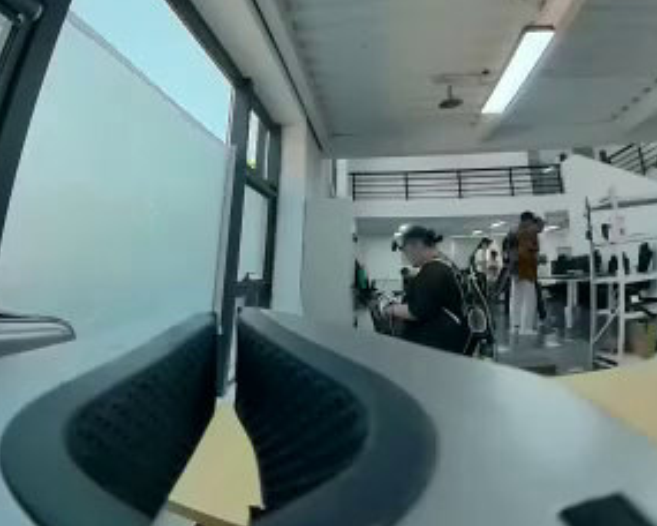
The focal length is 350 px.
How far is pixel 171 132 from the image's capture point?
1.467 m

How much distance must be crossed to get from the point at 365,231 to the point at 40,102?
5667 mm

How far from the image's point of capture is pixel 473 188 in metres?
6.129

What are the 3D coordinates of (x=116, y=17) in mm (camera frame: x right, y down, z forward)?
(-821, -941, 961)

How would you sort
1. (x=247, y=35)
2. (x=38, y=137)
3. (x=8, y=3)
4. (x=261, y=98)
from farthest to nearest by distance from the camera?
1. (x=261, y=98)
2. (x=247, y=35)
3. (x=38, y=137)
4. (x=8, y=3)

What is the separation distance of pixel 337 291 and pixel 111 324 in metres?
2.050

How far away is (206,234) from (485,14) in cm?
230.3

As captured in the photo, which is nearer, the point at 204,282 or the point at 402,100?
the point at 204,282

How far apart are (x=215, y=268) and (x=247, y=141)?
892mm

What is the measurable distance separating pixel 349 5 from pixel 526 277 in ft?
14.539

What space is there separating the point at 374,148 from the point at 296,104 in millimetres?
1663

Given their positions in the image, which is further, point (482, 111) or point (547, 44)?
point (482, 111)

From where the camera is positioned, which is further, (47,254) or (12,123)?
(47,254)

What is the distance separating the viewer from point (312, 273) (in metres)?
3.092

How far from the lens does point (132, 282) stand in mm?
1333

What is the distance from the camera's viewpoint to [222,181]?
2113 mm

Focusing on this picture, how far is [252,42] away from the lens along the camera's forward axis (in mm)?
1787

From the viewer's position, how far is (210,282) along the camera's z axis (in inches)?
82.49

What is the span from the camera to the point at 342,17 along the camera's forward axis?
1931mm

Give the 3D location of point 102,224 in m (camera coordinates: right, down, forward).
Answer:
(-0.814, -0.096, 1.108)

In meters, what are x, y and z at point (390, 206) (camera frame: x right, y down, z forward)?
(1.080, -0.927, 6.095)

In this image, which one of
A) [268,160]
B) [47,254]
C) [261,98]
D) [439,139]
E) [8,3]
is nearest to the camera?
[8,3]

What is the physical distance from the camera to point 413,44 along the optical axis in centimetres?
227.9
